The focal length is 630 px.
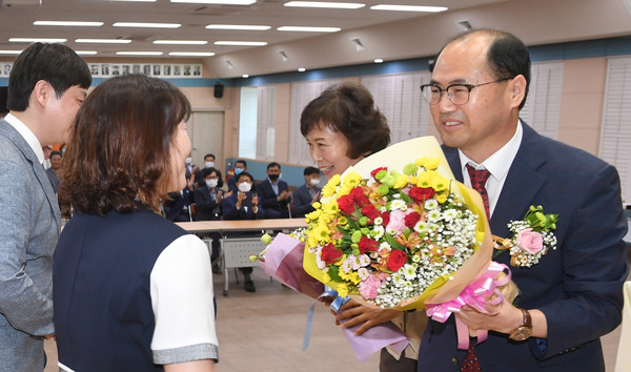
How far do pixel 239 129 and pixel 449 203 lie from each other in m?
20.1

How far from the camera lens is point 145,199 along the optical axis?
1.32 meters

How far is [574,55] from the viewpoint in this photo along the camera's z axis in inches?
378

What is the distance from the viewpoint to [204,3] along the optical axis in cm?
1007

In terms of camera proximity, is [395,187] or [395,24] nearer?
[395,187]

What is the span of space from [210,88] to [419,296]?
21.0 metres

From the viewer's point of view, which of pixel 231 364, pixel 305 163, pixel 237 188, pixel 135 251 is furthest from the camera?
pixel 305 163

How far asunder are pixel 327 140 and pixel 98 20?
1115cm

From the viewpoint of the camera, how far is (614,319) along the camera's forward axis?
5.37 feet

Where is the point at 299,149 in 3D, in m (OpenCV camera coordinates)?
(-0.44, -0.99, 17.27)

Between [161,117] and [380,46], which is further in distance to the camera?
[380,46]

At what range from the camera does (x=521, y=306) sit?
1657 millimetres

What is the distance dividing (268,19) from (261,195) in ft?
13.3

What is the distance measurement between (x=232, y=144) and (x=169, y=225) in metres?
20.6

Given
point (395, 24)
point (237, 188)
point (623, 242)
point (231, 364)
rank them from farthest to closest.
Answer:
point (395, 24) → point (237, 188) → point (231, 364) → point (623, 242)

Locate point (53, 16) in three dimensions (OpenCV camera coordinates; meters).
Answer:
(-4.89, -3.17, 11.81)

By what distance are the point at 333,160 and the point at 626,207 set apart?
6.77 metres

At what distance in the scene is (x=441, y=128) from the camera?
182 centimetres

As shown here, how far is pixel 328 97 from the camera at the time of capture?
237 cm

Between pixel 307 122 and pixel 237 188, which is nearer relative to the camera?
pixel 307 122

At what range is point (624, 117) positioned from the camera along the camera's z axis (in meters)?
8.89

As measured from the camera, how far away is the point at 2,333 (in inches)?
72.6

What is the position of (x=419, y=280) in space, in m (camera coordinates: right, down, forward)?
(0.22, 0.20, 1.37)
